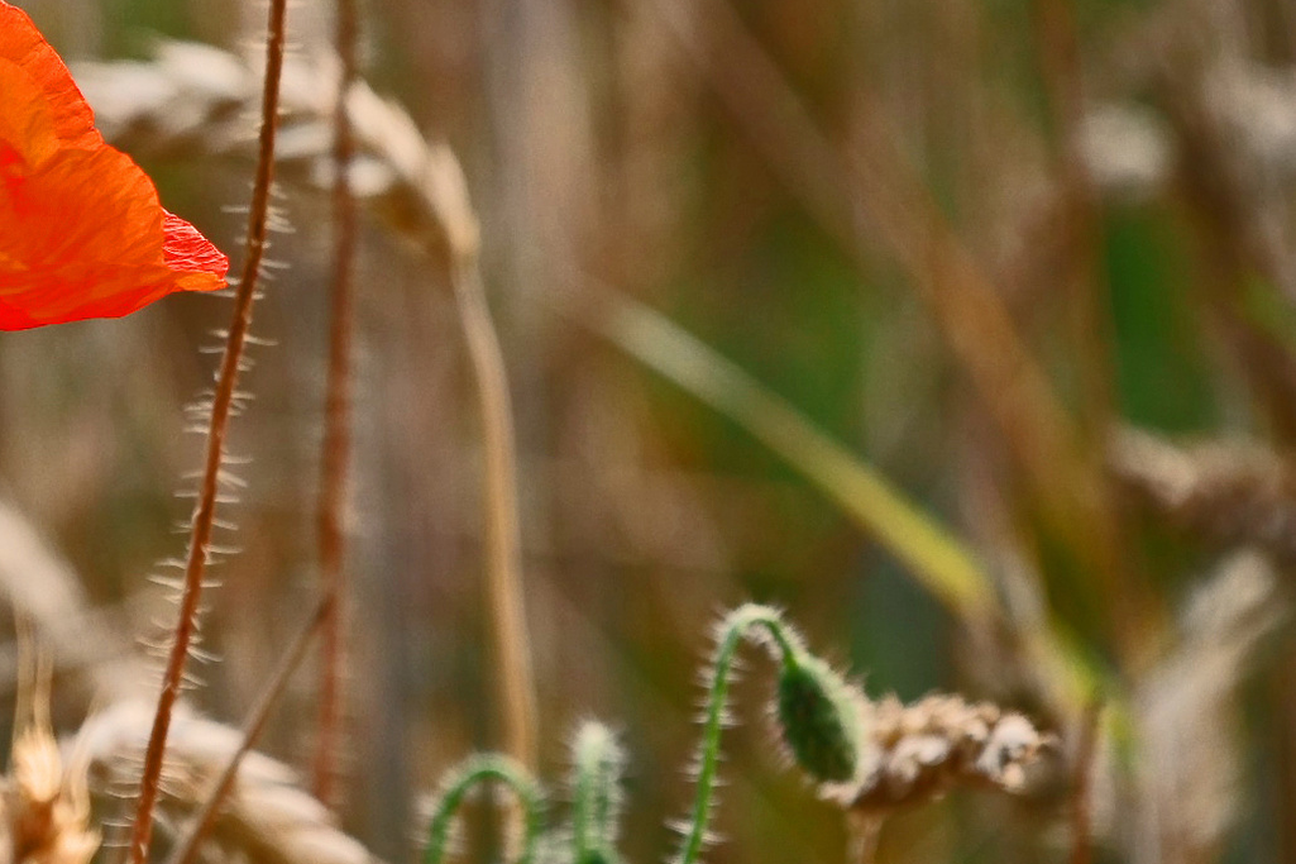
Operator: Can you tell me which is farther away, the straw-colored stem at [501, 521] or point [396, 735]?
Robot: point [396, 735]
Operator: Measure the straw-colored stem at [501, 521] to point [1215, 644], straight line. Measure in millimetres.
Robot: 169 millimetres
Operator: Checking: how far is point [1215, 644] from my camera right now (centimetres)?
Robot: 48.7 centimetres
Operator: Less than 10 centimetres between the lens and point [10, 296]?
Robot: nope
